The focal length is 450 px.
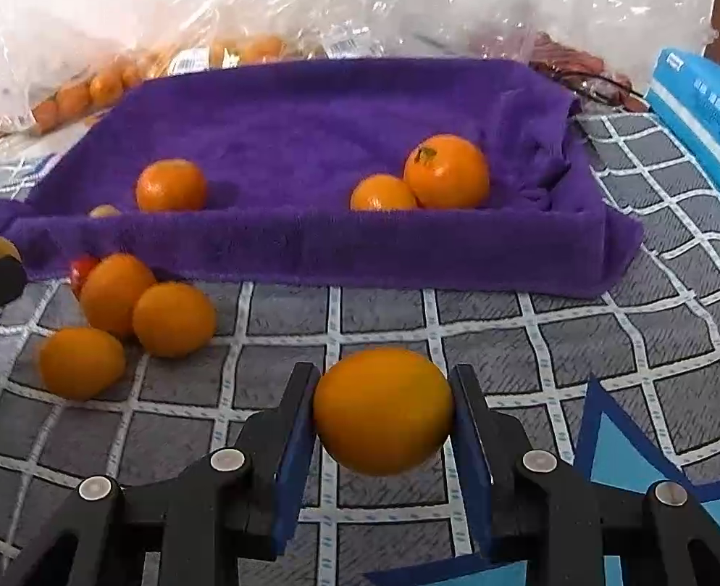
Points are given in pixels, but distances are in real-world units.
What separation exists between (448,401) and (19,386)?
0.661 ft

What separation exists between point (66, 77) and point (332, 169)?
1.072 feet

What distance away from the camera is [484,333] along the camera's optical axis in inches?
7.10

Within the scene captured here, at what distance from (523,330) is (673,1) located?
1.313 ft

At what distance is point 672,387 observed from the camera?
0.15 m

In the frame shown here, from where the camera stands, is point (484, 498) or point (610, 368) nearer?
point (484, 498)

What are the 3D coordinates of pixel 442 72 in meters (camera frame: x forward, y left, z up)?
(0.316, -0.064, 0.172)

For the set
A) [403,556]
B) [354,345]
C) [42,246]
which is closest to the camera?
[403,556]

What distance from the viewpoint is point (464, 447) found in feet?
0.31

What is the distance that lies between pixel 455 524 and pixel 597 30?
445 mm

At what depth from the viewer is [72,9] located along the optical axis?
40.3 centimetres

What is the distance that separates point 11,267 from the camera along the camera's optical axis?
0.14m

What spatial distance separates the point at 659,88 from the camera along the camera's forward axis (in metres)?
0.28

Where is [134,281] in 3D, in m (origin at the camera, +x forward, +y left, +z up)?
(0.182, 0.101, 0.004)

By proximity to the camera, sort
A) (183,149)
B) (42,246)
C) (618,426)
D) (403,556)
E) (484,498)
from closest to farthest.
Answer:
(484,498) < (403,556) < (618,426) < (42,246) < (183,149)

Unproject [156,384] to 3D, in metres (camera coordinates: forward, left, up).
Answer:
(0.173, 0.086, -0.039)

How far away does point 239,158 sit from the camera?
28.6cm

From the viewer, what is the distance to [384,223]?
18.5 centimetres

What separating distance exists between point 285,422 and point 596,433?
0.12m

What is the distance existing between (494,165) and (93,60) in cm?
42.5

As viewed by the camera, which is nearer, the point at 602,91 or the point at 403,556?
the point at 403,556

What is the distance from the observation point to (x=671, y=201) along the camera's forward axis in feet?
0.73

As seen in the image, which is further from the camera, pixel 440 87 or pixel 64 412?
pixel 440 87
